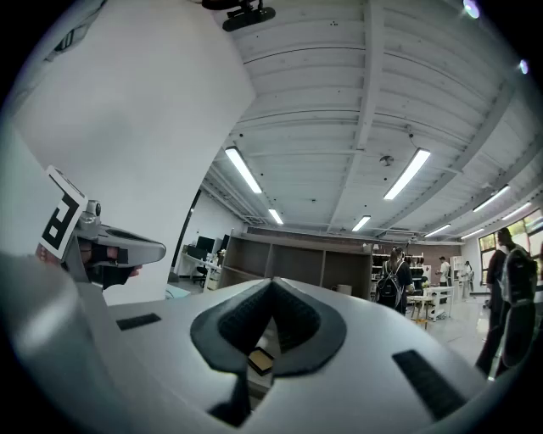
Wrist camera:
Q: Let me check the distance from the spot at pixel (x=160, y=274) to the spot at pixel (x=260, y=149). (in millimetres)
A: I get 2238 mm.
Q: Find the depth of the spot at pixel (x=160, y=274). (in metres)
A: Around 0.524 m.
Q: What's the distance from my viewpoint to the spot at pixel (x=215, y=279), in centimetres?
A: Estimated at 269.9 cm.
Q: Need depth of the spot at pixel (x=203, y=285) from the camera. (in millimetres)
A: About 3081 mm.
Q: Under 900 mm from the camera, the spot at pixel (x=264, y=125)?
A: No
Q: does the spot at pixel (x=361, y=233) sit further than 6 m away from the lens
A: No
